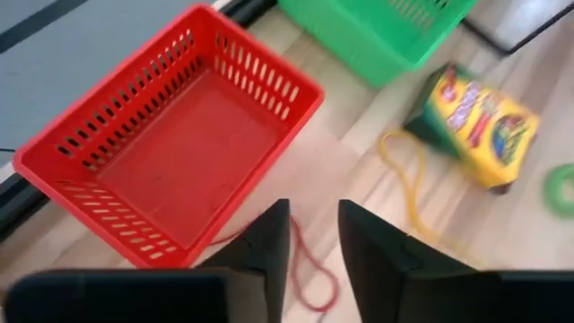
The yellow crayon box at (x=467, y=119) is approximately 10.1 cm in width.
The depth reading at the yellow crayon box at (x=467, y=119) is 24.5 cm.
